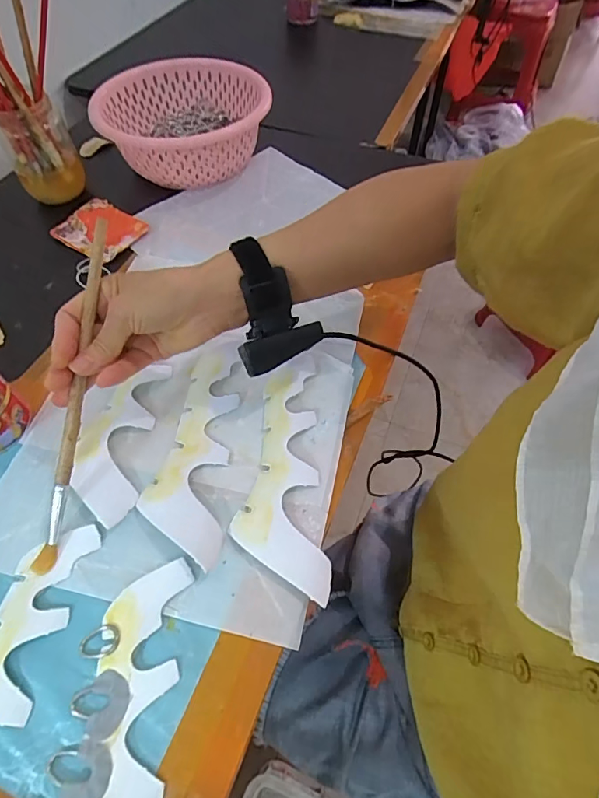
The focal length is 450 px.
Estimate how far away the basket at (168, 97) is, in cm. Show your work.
Edges: (87, 111), (270, 111)
Actual span across the line of sight: about 24.8 cm
Apparent span = 270 - 87 = 183 px
Depth = focal length * actual span / apparent span = 450 * 24.8 / 183 = 61.0 cm
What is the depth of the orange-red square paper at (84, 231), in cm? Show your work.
Edges: (49, 233), (149, 228)
Actual span across the line of sight: about 12.4 cm
Apparent span = sqrt((149 - 49)^2 + (233 - 228)^2) = 100 px
Depth = focal length * actual span / apparent span = 450 * 12.4 / 100 = 55.8 cm
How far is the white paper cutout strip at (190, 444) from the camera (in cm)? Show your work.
Edges: (230, 338), (202, 570)
Actual span across the line of sight: about 20.0 cm
Apparent span = sqrt((230 - 202)^2 + (570 - 338)^2) = 234 px
Depth = focal length * actual span / apparent span = 450 * 20.0 / 234 = 38.5 cm
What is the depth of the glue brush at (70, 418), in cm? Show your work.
Edges: (107, 226), (41, 574)
Actual span across the line of sight: about 27.1 cm
Apparent span = sqrt((107 - 41)^2 + (574 - 226)^2) = 354 px
Depth = focal length * actual span / apparent span = 450 * 27.1 / 354 = 34.4 cm
